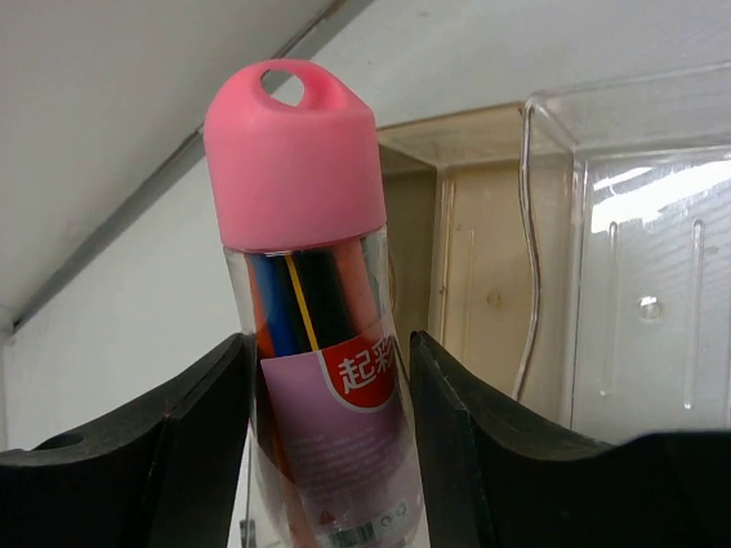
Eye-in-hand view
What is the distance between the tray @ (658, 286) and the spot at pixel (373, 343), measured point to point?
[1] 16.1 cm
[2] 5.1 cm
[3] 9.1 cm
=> 1
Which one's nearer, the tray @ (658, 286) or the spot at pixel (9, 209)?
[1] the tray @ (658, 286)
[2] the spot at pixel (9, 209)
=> 1
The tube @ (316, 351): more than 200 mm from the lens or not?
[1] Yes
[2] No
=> 2
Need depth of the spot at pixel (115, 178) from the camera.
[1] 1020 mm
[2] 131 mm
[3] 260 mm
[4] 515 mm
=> 4
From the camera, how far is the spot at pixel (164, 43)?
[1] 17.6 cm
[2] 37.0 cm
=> 2
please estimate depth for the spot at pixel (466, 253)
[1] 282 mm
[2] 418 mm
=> 1
